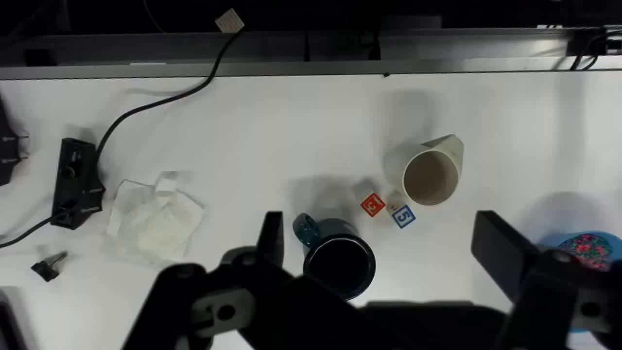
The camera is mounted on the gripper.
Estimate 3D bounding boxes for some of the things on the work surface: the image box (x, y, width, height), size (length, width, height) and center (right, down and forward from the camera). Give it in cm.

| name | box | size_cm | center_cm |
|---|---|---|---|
| black electronic device | [51, 138, 54, 91] | [13.8, 6.6, 4.4] | [-33.7, 1.8, 53.0] |
| white mug | [383, 134, 81, 72] | [11.1, 8.7, 10.0] | [17.0, -1.8, 52.2] |

